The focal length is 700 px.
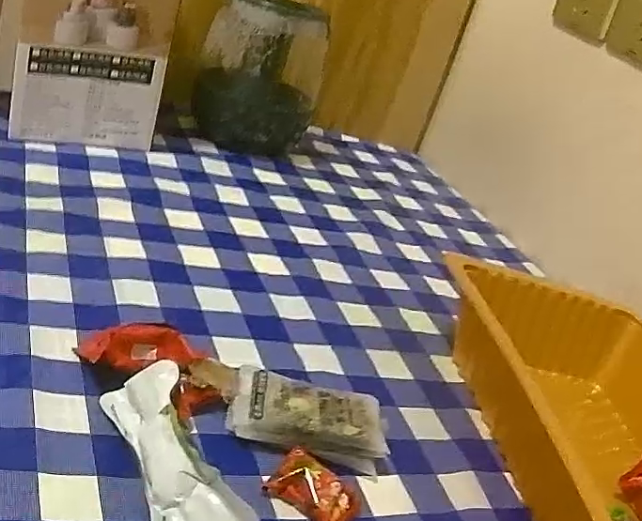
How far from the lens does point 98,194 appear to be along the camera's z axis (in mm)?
529

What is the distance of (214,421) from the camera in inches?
13.93

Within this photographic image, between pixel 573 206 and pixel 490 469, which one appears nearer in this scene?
pixel 490 469

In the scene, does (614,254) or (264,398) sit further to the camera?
(614,254)

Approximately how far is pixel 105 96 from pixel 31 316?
28.4 centimetres

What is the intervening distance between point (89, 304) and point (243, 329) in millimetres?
98

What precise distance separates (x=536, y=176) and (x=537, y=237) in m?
0.067

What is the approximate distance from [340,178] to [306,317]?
0.297 meters

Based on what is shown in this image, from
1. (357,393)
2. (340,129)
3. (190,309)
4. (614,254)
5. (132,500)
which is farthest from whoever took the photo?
(340,129)

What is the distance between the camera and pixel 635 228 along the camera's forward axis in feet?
2.089

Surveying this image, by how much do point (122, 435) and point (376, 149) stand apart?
0.632 metres

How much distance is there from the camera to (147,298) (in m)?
0.433

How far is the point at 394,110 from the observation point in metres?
0.899

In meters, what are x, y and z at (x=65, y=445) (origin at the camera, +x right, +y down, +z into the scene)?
(-0.117, 0.085, 0.302)

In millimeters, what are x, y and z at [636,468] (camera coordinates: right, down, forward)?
(219, 126, 425)

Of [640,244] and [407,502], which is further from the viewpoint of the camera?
[640,244]

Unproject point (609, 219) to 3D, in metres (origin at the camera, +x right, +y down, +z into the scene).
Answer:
(0.293, -0.050, 0.668)

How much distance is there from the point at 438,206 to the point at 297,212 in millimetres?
218

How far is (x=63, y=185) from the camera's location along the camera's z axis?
1.732 feet

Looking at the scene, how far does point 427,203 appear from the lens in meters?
0.778

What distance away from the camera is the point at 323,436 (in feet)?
1.147

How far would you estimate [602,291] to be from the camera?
66.4 centimetres

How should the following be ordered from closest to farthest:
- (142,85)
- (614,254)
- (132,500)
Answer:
(132,500)
(142,85)
(614,254)
